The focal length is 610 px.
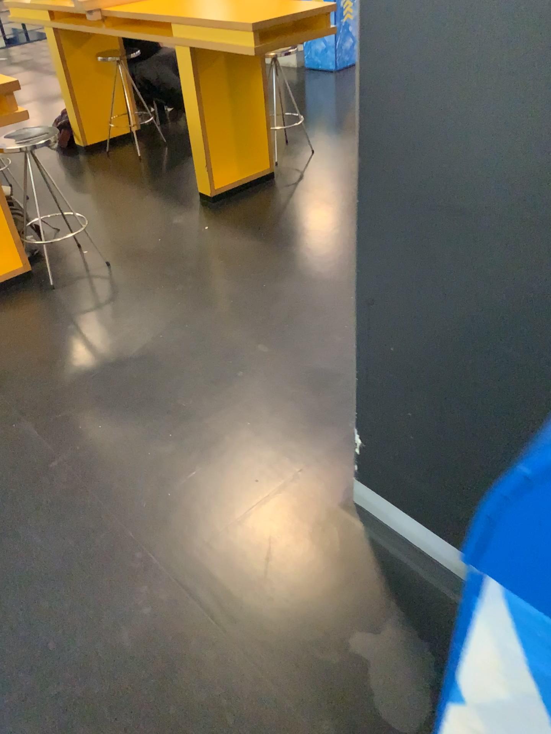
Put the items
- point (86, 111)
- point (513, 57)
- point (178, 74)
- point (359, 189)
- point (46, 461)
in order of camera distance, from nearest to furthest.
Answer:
point (513, 57), point (359, 189), point (46, 461), point (178, 74), point (86, 111)

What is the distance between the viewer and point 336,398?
1.96m

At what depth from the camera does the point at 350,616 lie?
53.7 inches

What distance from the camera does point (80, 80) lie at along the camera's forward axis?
395cm

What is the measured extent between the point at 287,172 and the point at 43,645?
2872mm

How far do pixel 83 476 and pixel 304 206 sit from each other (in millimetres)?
1933

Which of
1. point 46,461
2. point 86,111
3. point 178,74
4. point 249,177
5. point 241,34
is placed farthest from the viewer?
point 86,111

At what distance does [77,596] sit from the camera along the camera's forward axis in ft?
4.78

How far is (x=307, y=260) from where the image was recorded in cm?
270

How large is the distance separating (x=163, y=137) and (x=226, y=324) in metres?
2.48

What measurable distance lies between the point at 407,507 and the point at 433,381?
41 centimetres

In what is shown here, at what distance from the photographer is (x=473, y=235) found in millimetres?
961

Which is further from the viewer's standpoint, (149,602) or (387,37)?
(149,602)

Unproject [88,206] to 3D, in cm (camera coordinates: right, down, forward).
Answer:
(-103, -85, 339)

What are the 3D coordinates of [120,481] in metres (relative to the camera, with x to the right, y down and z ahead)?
(-0.44, 0.35, 1.74)

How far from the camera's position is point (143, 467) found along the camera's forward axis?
1778mm

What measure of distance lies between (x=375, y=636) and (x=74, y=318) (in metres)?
1.73

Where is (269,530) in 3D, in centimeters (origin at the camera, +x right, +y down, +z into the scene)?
(-1, 44, 157)

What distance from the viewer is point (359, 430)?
145 cm

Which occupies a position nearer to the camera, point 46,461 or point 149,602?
point 149,602

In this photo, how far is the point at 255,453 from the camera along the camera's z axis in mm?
1791

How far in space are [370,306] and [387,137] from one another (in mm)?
346
